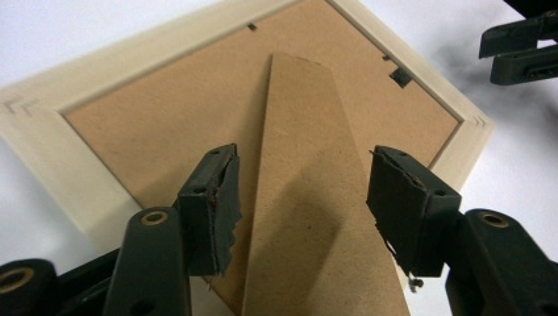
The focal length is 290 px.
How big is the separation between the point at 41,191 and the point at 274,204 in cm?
11.7

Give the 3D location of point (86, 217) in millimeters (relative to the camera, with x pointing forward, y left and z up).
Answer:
(123, 84, -26)

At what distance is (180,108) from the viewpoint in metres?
0.16

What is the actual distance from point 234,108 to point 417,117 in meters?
0.13

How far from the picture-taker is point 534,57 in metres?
0.20

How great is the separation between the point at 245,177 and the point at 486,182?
0.19 metres

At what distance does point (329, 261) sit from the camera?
8.9cm

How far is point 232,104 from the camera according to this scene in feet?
0.56

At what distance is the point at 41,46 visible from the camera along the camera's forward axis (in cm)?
16.5

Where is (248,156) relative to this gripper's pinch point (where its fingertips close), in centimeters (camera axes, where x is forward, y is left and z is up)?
(4.5, 2.7, 0.9)

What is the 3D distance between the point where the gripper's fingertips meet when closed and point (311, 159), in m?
0.01

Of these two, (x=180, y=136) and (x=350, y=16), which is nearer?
(x=180, y=136)

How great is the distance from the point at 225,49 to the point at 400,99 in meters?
0.13

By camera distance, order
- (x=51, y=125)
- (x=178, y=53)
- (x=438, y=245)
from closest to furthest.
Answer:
(x=438, y=245), (x=51, y=125), (x=178, y=53)

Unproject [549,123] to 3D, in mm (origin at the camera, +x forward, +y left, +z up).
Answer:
(276, -263, 34)

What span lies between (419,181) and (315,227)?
3.6 centimetres

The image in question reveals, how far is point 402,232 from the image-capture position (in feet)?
0.27

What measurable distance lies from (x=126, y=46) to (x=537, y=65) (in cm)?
27.5

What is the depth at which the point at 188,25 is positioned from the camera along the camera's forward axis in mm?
183

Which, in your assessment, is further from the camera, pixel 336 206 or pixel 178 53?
pixel 178 53

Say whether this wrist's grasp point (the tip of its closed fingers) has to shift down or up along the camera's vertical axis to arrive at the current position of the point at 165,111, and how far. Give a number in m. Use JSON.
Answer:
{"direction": "up", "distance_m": 0.033}

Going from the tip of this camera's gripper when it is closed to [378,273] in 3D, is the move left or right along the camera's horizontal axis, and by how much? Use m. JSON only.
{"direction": "right", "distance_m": 0.022}

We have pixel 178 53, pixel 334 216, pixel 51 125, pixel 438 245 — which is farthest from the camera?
pixel 178 53

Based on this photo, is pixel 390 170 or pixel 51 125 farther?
pixel 51 125

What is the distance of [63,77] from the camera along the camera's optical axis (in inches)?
5.83

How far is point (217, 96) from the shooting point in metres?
0.17

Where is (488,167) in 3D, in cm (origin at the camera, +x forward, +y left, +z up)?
(22.6, -16.8, -0.8)
